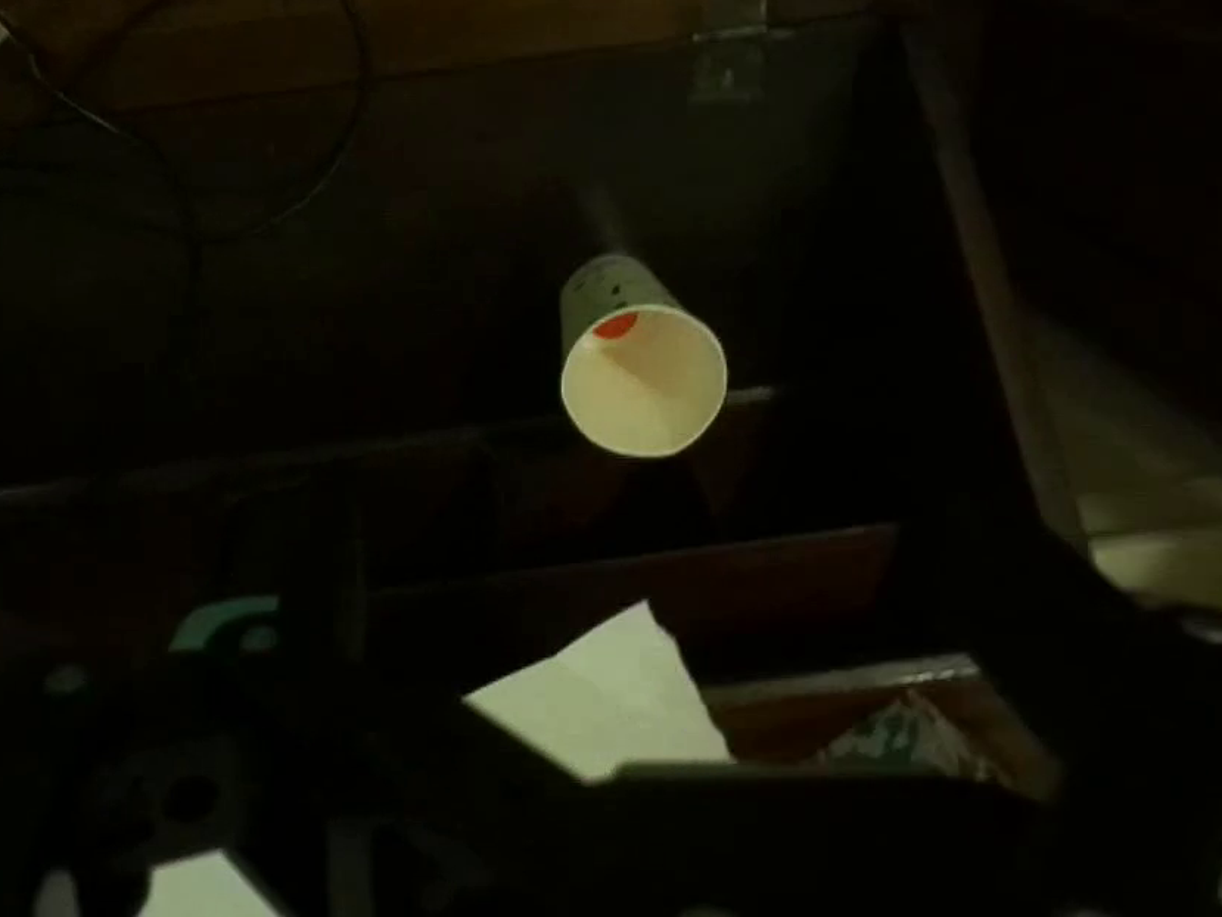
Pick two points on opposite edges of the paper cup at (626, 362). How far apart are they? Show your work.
True span ≈ 11.3 cm
Edges: (560, 297), (700, 434)
Span in pixels = √((700 − 560)² + (434 − 297)²) = 196 px
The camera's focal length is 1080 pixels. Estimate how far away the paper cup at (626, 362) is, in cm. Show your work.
Distance = focal length × true span / span in pixels = 1080 × 11.3 / 196 = 62.3 cm
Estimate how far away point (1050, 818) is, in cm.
7.9
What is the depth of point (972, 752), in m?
0.455
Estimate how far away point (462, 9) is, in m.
0.574
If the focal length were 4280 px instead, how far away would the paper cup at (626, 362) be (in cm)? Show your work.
Distance = focal length × true span / span in pixels = 4280 × 11.3 / 196 = 246.8 cm
